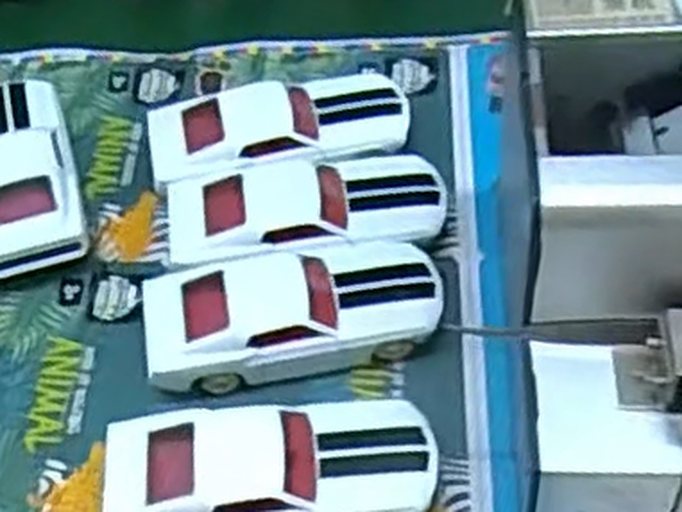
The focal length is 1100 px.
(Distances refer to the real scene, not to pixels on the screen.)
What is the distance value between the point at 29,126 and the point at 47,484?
194 mm

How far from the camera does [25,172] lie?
530mm

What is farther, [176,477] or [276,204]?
[276,204]

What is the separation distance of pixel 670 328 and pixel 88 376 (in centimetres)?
25.7

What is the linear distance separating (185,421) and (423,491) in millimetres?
97

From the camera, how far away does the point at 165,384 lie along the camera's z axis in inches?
18.33

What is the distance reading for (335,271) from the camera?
1.608 feet

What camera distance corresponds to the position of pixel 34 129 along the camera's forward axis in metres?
0.55

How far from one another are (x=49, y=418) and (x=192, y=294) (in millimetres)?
84

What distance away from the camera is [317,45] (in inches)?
24.37

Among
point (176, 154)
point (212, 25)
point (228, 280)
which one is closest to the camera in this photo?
point (228, 280)

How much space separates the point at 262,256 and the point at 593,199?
179 millimetres

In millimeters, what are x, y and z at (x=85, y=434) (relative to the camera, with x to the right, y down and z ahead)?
(-112, 78, 475)

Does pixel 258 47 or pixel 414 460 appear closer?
pixel 414 460

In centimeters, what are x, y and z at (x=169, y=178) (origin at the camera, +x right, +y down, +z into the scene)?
(-8.3, -3.8, 52.5)

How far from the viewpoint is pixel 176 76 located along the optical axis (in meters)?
0.61

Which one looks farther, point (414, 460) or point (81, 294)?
point (81, 294)

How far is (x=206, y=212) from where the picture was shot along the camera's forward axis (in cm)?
50.9

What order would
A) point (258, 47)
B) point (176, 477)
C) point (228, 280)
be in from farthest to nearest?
point (258, 47), point (228, 280), point (176, 477)

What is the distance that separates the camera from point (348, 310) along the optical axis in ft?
1.55

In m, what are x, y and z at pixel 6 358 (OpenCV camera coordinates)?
(-0.154, 0.047, 0.498)

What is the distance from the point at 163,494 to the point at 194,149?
184mm

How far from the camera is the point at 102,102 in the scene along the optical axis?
601 millimetres
